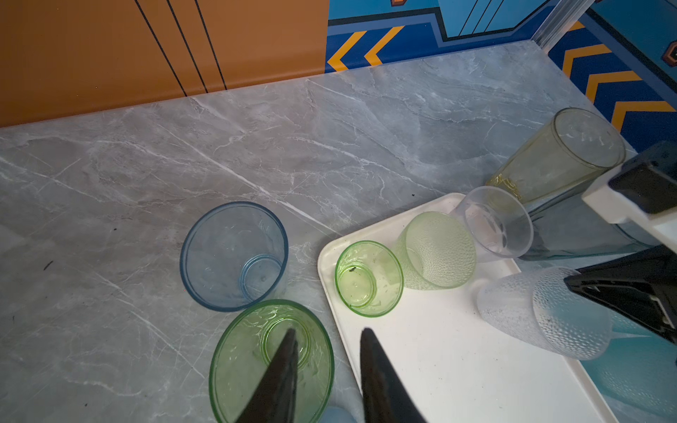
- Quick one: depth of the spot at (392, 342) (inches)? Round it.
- Roughly 12 inches.
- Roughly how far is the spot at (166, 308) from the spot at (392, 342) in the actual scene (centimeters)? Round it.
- Roughly 28 centimeters.
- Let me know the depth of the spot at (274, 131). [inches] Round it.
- Roughly 16 inches.
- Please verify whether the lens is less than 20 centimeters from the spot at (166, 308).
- No.
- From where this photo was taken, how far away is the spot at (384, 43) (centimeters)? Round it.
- Roughly 50 centimeters.
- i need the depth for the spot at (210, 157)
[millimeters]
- Roughly 381 millimeters.
